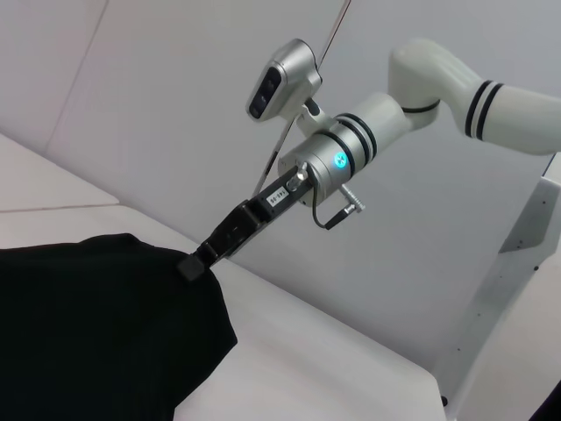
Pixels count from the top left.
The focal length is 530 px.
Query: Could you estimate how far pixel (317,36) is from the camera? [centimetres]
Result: 82
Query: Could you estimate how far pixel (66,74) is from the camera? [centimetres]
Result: 91
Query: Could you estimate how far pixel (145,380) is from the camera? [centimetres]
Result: 41
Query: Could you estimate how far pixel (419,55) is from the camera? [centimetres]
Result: 53
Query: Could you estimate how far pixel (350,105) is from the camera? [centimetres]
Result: 82
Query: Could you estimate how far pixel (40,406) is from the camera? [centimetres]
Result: 34
